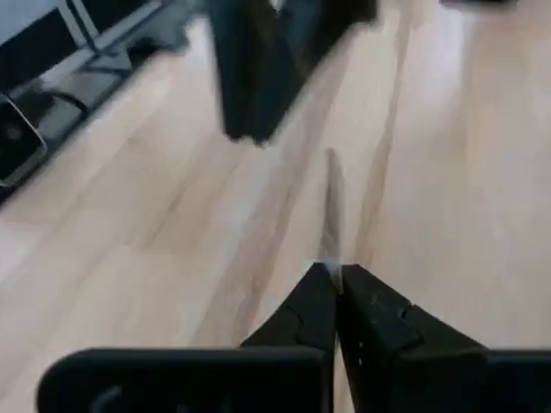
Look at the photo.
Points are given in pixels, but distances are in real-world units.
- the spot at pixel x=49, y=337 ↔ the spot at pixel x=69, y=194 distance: 0.100 m
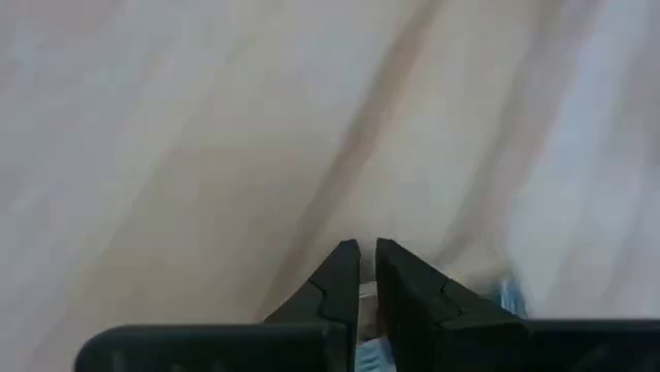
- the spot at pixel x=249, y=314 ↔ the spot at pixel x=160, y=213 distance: 0.039 m
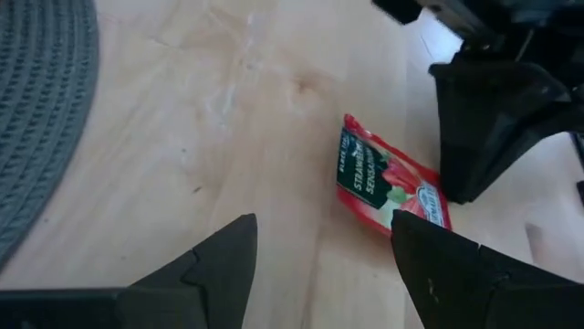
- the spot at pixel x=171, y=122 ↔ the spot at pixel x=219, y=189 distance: 0.038 m
